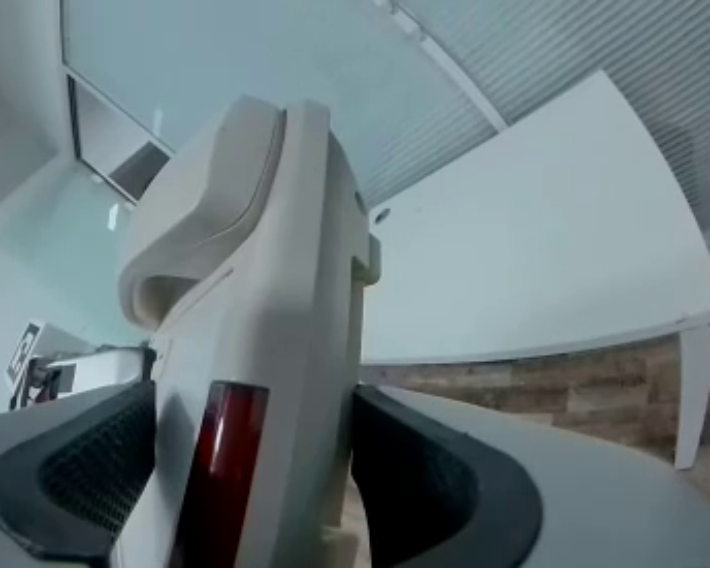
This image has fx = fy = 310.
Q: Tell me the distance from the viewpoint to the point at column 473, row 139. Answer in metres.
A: The distance between the lens and the point at column 473, row 139 is 0.799 m.
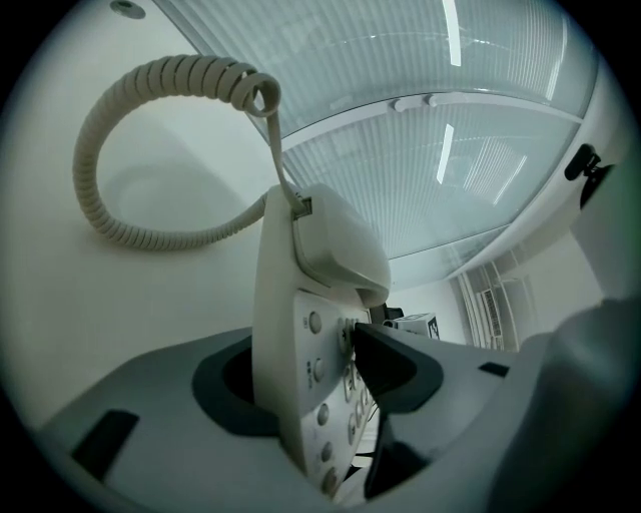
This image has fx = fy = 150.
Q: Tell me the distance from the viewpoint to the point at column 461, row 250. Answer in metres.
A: The distance between the lens and the point at column 461, row 250 is 1.222 m.
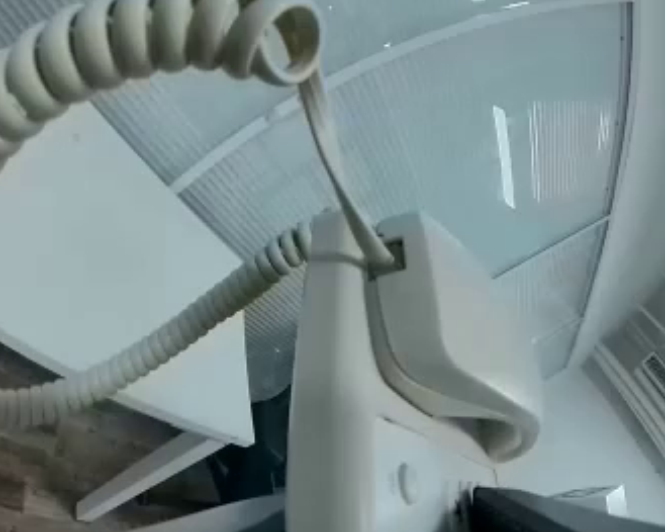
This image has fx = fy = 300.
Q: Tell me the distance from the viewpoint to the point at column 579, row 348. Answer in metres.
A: The distance between the lens and the point at column 579, row 348 is 2.249 m.
